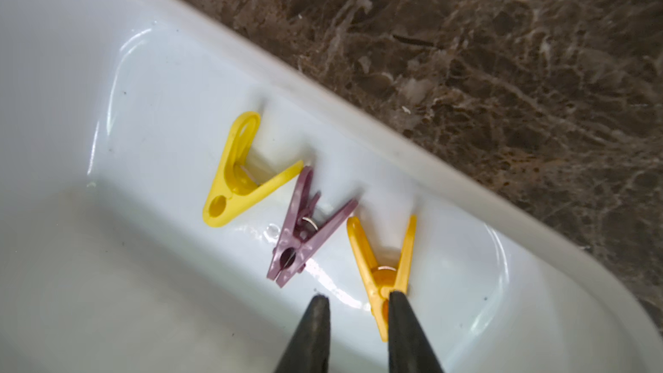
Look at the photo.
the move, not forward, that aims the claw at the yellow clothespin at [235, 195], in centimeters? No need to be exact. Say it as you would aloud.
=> Left six centimetres, up one centimetre
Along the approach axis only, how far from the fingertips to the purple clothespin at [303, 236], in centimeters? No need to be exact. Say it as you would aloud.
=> Four centimetres
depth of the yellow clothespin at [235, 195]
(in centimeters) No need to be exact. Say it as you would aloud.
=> Thirteen centimetres
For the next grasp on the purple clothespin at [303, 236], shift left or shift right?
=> Left
